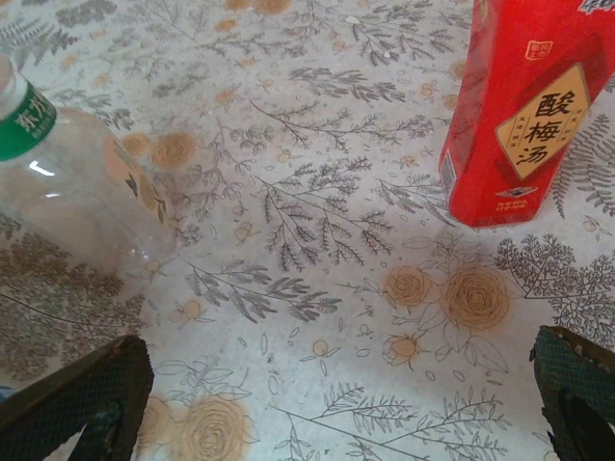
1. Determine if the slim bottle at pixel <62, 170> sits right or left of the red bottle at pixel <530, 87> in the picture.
Left
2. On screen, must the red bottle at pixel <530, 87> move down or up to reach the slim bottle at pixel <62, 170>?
Down
